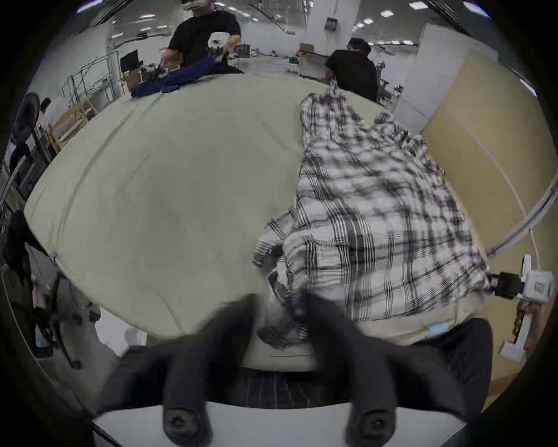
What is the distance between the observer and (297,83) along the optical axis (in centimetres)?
61.4

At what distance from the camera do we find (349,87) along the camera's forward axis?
925 millimetres

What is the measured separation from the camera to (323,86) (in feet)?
2.217

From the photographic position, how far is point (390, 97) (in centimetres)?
232.7

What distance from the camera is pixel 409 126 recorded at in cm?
121.9
